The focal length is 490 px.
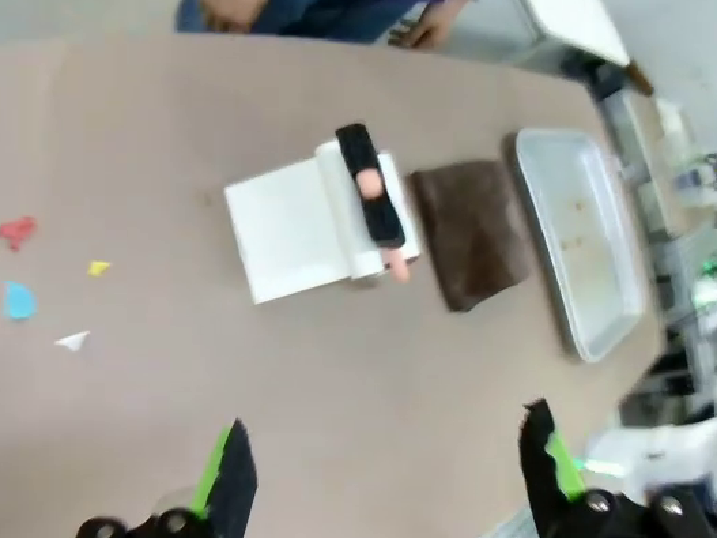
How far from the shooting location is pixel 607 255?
0.81 metres

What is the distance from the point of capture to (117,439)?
314mm

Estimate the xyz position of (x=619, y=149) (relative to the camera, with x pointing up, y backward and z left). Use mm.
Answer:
(847, -3115, -1860)

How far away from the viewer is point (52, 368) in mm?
296

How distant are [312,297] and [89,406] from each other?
0.21 metres

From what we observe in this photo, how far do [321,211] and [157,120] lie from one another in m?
0.16

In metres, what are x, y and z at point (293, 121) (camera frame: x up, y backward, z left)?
(0.143, -0.465, 0.063)

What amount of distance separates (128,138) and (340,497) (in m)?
0.36

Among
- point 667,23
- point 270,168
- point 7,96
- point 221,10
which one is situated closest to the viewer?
point 7,96

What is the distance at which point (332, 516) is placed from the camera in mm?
402

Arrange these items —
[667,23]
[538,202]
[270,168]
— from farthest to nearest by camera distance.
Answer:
[667,23], [538,202], [270,168]

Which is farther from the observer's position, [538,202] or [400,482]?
[538,202]

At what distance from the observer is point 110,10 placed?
1.22 m

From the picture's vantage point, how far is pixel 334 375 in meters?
0.43

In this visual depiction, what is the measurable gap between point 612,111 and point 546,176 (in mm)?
2971

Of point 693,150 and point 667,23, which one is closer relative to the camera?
point 693,150

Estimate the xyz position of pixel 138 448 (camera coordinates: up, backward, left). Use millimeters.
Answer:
(-132, -321, 161)

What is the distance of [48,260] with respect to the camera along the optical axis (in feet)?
1.01

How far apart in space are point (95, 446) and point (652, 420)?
2.77 meters

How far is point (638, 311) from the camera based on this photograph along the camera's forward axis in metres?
0.82

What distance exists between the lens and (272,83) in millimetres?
460

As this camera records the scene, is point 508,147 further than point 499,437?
Yes

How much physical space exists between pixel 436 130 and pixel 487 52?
1865 mm
